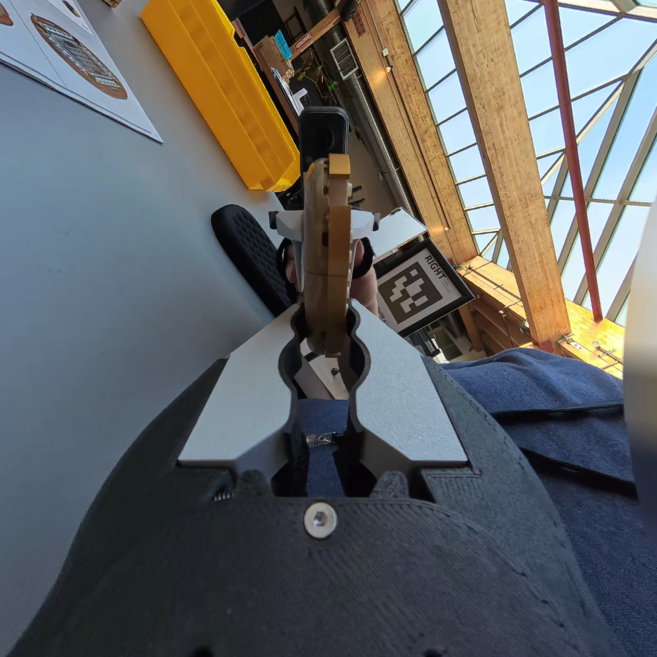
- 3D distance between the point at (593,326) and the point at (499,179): 3.255 m
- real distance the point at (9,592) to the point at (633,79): 8.061 m
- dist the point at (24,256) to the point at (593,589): 0.316 m
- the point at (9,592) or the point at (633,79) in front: the point at (9,592)
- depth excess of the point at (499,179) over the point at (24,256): 3.887 m
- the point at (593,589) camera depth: 0.136 m
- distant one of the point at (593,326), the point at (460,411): the point at (593,326)
